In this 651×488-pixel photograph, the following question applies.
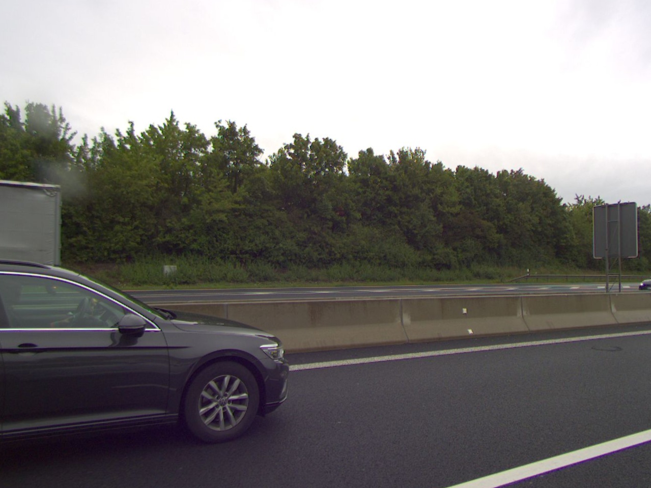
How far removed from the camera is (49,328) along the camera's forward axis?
11.4 feet

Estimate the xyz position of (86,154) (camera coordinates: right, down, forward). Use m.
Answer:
(-14.46, -5.16, 30.01)

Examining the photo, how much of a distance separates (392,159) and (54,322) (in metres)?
50.8

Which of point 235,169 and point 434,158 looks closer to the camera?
point 235,169

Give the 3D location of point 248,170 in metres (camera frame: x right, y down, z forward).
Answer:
(-6.18, -5.61, 40.02)

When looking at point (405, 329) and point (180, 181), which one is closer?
point (405, 329)

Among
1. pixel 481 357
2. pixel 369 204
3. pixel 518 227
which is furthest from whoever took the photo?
pixel 518 227

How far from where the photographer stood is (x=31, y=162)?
31.0 metres

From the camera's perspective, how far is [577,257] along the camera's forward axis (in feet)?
220

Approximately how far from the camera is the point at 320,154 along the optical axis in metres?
42.8

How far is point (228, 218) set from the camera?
1440 inches

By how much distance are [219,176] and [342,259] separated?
41.1ft

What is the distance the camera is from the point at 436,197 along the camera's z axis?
54656mm

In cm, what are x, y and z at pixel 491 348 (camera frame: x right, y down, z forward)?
(284, 172, 863)

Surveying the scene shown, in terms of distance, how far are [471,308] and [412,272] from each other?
35403mm

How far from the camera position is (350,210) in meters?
45.7

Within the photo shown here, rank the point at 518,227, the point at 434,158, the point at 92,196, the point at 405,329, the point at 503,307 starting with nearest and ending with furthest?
the point at 405,329, the point at 503,307, the point at 92,196, the point at 434,158, the point at 518,227

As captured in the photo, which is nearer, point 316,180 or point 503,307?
point 503,307

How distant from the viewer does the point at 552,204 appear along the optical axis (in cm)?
6477

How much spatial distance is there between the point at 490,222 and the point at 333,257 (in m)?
21.5

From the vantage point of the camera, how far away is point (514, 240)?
192 feet

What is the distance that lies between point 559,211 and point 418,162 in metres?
24.4

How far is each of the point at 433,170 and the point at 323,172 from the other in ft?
48.5
